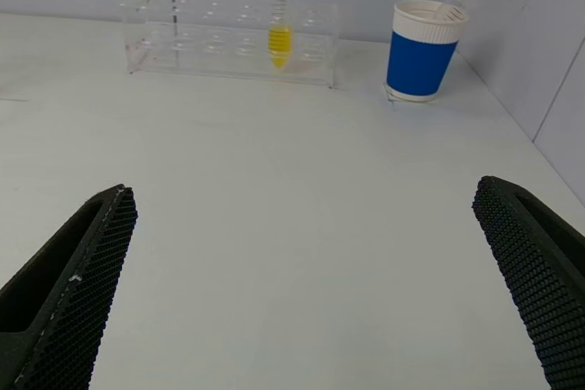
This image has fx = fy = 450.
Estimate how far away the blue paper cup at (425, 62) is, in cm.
49.0
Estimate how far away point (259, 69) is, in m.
0.523
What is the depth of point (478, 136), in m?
0.448
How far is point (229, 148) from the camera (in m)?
0.400
